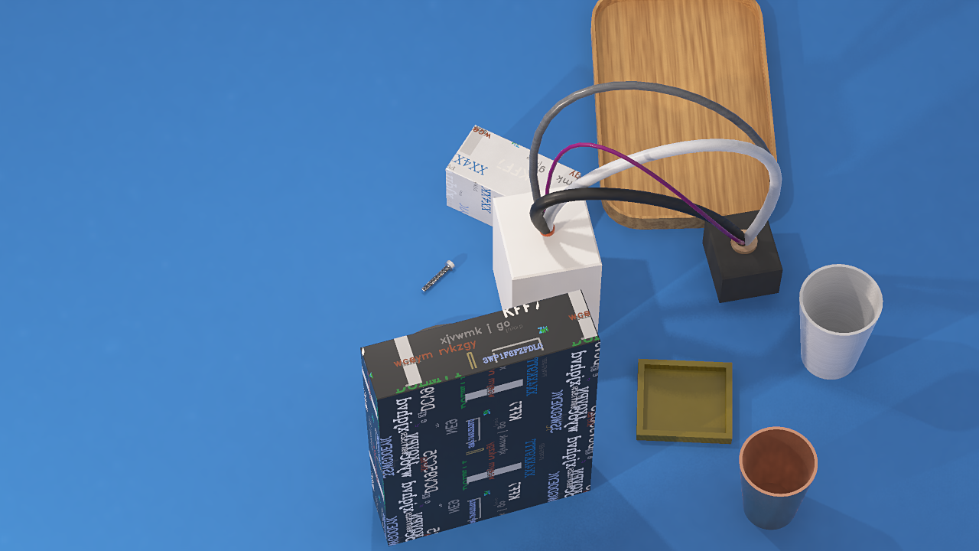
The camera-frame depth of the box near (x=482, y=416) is 8.1 feet.
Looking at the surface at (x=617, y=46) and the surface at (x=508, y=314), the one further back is the surface at (x=617, y=46).
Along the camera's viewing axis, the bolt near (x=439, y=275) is 9.2 feet out.
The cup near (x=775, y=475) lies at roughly 8.8 feet from the camera.
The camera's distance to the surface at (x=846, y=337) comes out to 8.7 feet.
